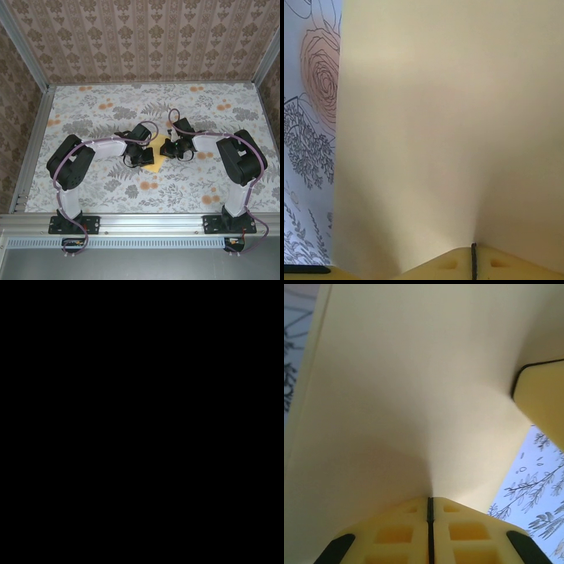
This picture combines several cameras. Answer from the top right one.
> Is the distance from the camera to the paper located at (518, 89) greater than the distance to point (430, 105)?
No
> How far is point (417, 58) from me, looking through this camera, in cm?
About 9 centimeters.
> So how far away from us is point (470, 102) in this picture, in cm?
Around 8 centimeters.
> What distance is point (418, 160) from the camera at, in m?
Estimated at 0.10 meters.
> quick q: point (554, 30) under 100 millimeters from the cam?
Yes
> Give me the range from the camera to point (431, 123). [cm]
Around 9 centimeters.
